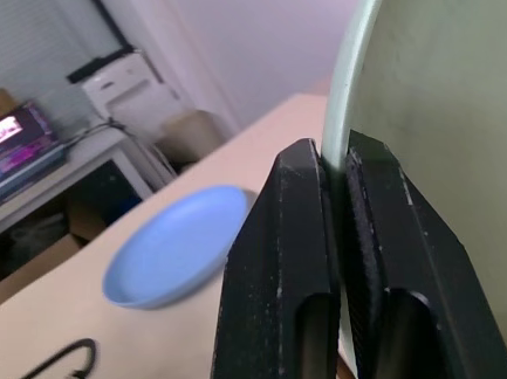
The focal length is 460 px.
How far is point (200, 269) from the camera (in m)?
0.50
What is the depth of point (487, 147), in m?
0.13
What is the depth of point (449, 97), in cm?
12.4
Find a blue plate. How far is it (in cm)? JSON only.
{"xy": [216, 214], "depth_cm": 63.7}
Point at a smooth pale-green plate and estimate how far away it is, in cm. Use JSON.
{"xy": [502, 50], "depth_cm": 13.1}
